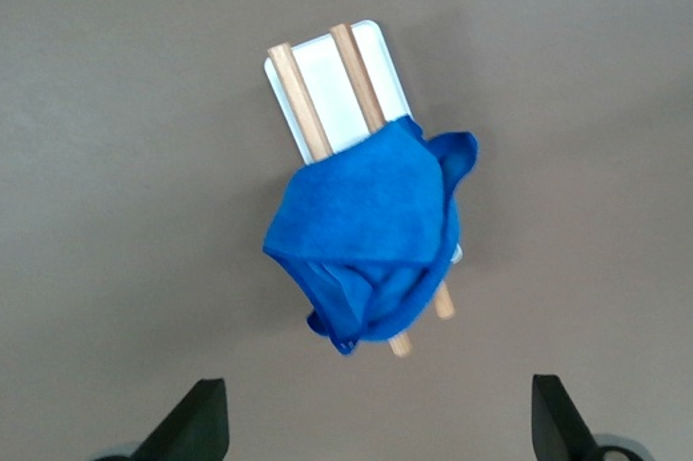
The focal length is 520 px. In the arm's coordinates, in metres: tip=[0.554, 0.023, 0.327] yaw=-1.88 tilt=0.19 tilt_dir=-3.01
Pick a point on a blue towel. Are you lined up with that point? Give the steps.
Blue towel: pixel (364, 231)
Going straight down, the gripper lands at: (375, 208)
Offset right in the image ~ -0.008 m
Offset up in the image ~ -0.015 m
Image right, in the arm's axes = (cos(yaw), sin(yaw)) = (cos(-1.88), sin(-1.88)) = (-0.304, -0.953)
Image up, in the arm's axes = (-sin(yaw), cos(yaw)) = (0.953, -0.304)
Move = offset right * image right + offset up * image up = -0.008 * (-0.304, -0.953) + (-0.015) * (0.953, -0.304) = (-0.012, 0.012) m
Target = tip + move = (0.554, 0.023) + (-0.012, 0.012) = (0.542, 0.035) m
Length of the move = sqrt((-0.012)**2 + 0.012**2) = 0.017 m
Lined up (within 0.02 m)? 0.017 < 0.02, so yes
